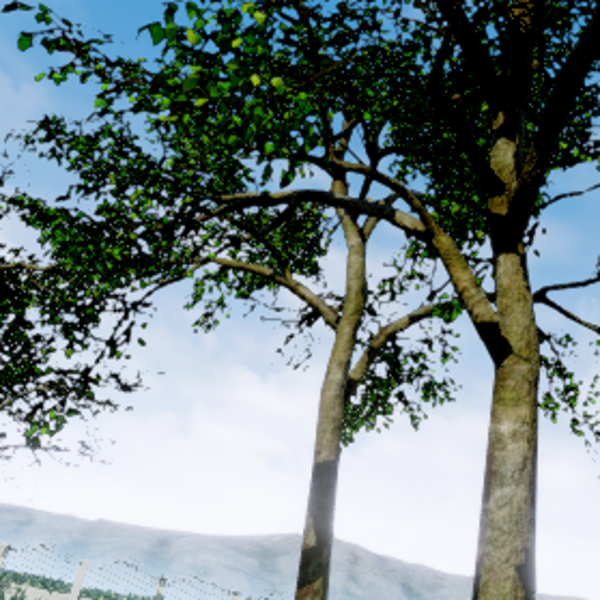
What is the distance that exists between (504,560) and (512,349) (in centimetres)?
280

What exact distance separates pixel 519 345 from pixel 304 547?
15298 millimetres

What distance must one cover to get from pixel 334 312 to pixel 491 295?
641 centimetres

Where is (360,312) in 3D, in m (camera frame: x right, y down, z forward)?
(2.36, 0.43, 25.60)

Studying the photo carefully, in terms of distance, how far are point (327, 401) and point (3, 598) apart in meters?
14.8

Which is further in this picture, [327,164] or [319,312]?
[319,312]

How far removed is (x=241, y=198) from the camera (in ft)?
48.8

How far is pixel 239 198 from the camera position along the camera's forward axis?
14.9m

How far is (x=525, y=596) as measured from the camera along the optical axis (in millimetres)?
7939

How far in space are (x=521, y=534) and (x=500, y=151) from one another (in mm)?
6163

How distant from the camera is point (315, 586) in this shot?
72.4 ft

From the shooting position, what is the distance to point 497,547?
26.9 ft

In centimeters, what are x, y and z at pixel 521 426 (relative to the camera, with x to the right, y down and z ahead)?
(294, 165, 894)

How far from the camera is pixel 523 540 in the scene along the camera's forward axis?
822 centimetres

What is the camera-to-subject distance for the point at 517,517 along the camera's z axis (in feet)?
27.4

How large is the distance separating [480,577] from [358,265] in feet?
61.6

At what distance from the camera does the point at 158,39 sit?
19.0 ft

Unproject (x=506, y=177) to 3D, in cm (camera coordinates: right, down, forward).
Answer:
(344, -203, 1110)

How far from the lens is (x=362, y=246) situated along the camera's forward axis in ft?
88.4
